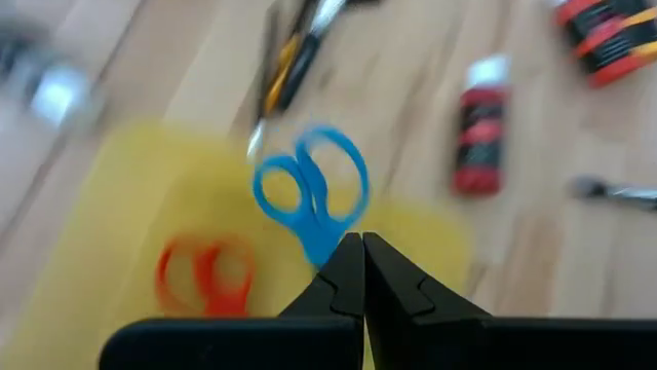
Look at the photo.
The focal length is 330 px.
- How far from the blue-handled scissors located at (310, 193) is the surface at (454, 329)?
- 11.7 centimeters
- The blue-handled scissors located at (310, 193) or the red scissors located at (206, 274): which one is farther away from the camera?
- the red scissors
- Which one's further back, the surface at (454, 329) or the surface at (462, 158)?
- the surface at (462, 158)
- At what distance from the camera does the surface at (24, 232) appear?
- 19.7 centimeters
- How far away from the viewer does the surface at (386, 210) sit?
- 23.7 centimeters
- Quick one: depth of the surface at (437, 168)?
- 24.9 centimeters
